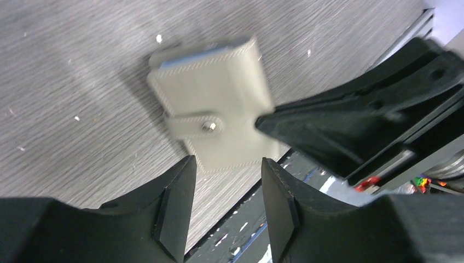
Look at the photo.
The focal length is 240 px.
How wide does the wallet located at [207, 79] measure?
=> 8.1 cm
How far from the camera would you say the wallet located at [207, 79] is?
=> 15.3 cm
